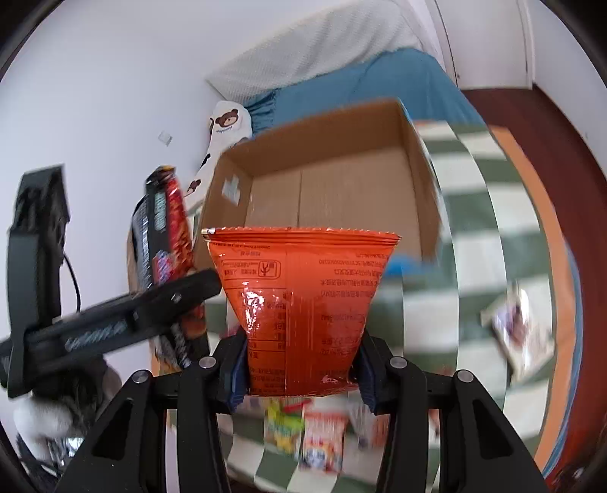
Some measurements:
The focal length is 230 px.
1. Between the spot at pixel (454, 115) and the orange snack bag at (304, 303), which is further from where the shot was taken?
the spot at pixel (454, 115)
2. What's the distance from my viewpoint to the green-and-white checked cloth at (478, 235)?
about 28.3 centimetres
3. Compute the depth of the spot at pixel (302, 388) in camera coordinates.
about 8.3 centimetres
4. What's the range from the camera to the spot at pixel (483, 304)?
about 27.3 centimetres
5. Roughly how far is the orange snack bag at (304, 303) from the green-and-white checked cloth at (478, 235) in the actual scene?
about 34.1 centimetres
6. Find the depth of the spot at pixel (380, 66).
about 102.6 centimetres
